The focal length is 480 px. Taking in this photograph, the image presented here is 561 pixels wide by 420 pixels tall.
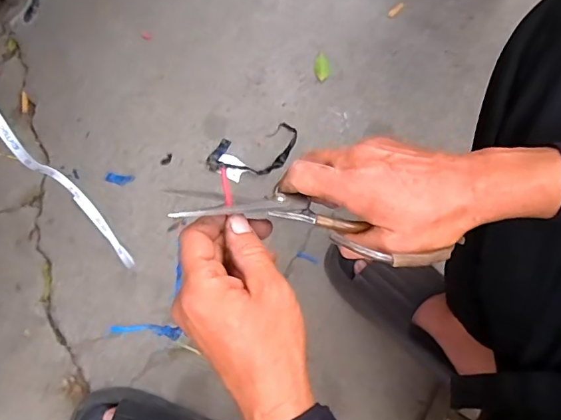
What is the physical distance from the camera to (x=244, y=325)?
283 millimetres

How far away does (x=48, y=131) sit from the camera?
0.76 metres

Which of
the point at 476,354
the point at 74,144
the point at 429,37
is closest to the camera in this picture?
the point at 476,354

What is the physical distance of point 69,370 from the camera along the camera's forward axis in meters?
0.67

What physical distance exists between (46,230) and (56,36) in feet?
1.07

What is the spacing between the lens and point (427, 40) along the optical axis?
83.0 centimetres

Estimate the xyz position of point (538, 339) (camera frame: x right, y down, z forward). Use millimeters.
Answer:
(217, 109, 395)

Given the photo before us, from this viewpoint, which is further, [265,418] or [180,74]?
[180,74]

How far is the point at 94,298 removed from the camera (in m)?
0.68

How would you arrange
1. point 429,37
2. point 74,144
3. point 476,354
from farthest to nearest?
point 429,37 > point 74,144 > point 476,354

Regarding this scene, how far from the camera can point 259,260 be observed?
310 millimetres

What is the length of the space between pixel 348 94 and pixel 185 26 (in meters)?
0.29

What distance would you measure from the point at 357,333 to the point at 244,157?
31.9 cm

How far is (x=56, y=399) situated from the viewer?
65.6 cm

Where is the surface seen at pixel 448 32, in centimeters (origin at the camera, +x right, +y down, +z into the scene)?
(29.6, -31.1, 83.6)

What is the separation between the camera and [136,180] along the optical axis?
0.73 m

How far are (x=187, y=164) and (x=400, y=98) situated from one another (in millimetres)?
370

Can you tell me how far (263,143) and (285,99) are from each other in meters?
0.09

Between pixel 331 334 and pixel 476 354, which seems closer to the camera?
pixel 476 354

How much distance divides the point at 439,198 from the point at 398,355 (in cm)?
42.2

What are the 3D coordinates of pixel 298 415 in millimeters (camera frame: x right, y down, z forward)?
(11, 123, 284)

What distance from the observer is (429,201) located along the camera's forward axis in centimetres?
31.7

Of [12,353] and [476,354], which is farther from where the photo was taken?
[12,353]
